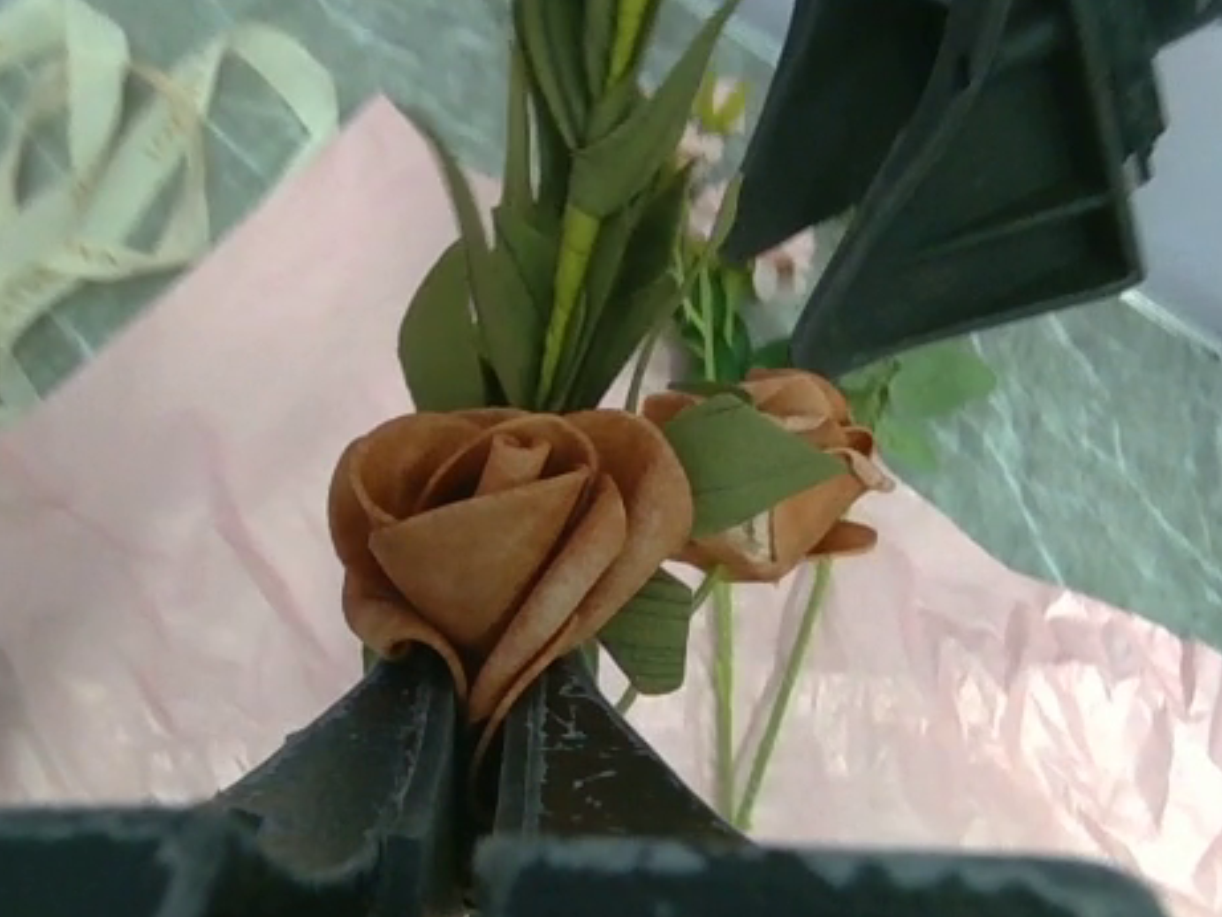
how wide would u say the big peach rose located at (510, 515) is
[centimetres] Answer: 3 centimetres.
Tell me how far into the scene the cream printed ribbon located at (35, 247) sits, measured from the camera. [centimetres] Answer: 46 centimetres.
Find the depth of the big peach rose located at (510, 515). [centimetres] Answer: 11 centimetres.
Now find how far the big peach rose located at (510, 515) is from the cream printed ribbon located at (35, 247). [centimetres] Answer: 42 centimetres.
